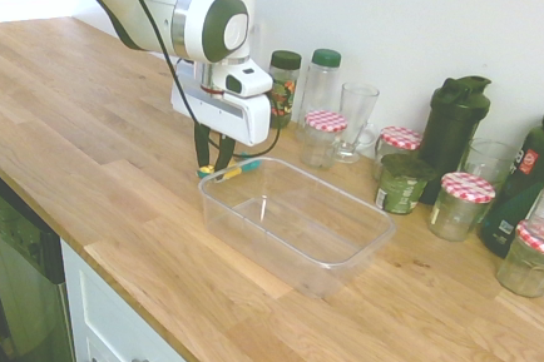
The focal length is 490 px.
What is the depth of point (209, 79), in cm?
75.4
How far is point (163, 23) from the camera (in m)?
0.64
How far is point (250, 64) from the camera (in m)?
0.77
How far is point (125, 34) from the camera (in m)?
0.68
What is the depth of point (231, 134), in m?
0.80
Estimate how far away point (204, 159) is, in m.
0.90
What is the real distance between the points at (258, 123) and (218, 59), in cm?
12.8
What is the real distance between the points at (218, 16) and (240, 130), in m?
0.19
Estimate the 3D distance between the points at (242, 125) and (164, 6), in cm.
21.2
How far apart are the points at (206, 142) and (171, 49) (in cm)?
22.6
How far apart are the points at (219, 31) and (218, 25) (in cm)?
0.8
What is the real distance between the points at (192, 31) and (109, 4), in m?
0.11
